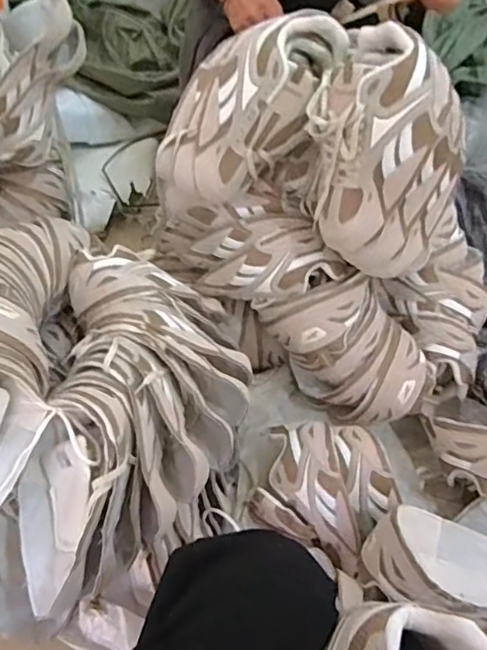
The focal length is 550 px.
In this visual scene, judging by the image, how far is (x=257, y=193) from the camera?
856 millimetres

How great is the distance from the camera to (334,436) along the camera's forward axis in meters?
0.785

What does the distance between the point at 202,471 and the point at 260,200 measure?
0.422 meters

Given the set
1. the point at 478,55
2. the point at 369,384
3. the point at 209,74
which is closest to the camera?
the point at 209,74

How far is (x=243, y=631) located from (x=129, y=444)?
0.280 m

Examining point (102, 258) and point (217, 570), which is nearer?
point (217, 570)

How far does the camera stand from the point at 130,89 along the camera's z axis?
131.6 cm

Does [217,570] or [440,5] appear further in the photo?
[440,5]

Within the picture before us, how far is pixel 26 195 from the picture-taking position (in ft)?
3.094

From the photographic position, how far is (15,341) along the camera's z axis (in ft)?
2.043

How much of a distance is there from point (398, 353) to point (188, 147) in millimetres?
428

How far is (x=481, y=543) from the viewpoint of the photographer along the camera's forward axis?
737 mm

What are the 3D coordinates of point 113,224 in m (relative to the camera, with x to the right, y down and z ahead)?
(-0.298, -0.227, 1.275)

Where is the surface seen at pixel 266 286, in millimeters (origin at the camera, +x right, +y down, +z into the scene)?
(34, -56, 834)

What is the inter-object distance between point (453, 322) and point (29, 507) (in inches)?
26.74

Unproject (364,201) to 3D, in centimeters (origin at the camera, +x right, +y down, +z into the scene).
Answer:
(14.8, -15.0, 70.7)

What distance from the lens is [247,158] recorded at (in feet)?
2.520

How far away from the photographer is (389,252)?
0.755m

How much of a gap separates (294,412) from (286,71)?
520 millimetres

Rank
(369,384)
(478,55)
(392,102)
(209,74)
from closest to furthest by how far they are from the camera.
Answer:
(392,102) < (209,74) < (369,384) < (478,55)

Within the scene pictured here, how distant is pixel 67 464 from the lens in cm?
65.1

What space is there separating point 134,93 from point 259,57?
708 mm

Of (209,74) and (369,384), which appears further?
(369,384)
